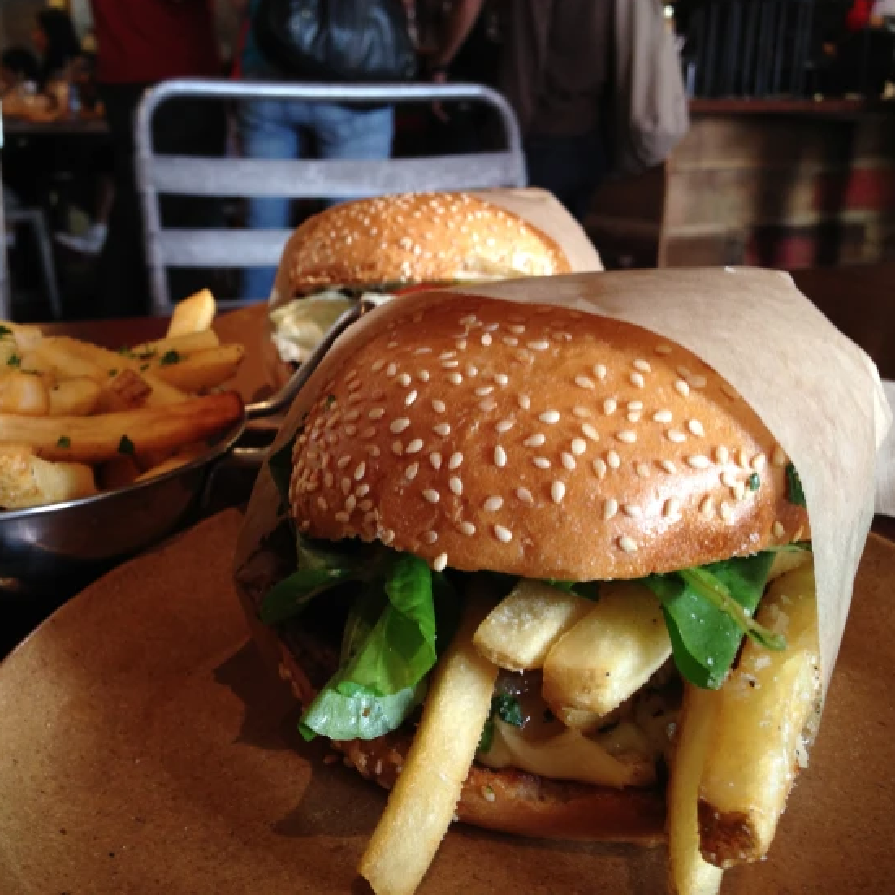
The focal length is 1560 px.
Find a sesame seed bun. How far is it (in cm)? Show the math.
Pixel: (538, 447)
Opposite edges: (304, 428), (786, 481)
Size in the image = √((786 - 304)² + (481 - 428)²) = 485 px
Actual size ≈ 10.6 cm
Distance from the camera = focal length × actual size / size in the image = 1560 × 10.6 / 485 = 34.1 cm
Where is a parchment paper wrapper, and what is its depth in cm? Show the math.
Pixel: (747, 356)
Opposite edges: (353, 327), (889, 419)
Size in the image = √((889 - 353)² + (419 - 327)²) = 544 px
Actual size ≈ 12.5 cm
Distance from the camera = focal length × actual size / size in the image = 1560 × 12.5 / 544 = 35.8 cm
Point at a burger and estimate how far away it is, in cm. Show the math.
Pixel: (538, 567)
Opposite edges: (314, 397), (791, 767)
Size in the image = √((791 - 314)² + (767 - 397)²) = 604 px
Actual size ≈ 13.2 cm
Distance from the camera = focal length × actual size / size in the image = 1560 × 13.2 / 604 = 34.1 cm
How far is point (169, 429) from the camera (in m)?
0.416
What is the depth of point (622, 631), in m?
0.330
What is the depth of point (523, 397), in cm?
34.5
